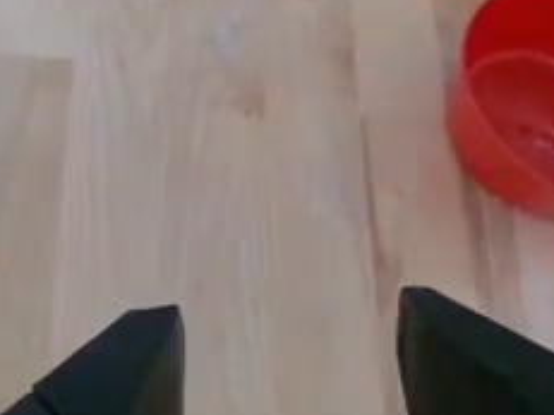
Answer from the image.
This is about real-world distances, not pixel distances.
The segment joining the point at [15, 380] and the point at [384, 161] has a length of 192 millimeters.
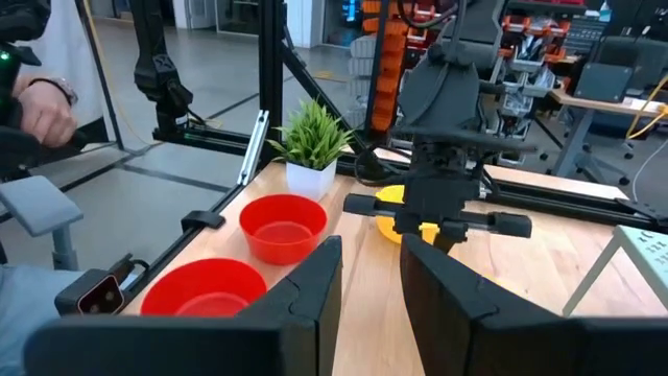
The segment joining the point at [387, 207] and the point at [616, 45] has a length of 2199 millimeters.
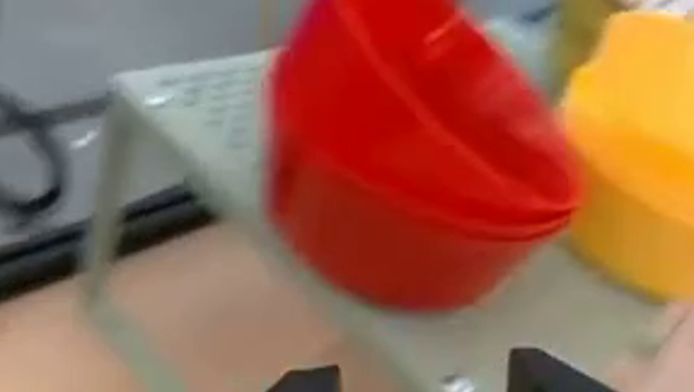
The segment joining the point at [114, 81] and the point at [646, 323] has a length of 228 millimeters.
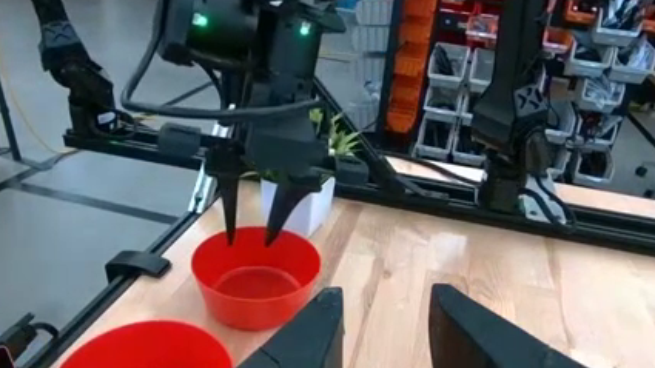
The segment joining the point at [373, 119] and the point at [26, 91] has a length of 2100 millimeters.
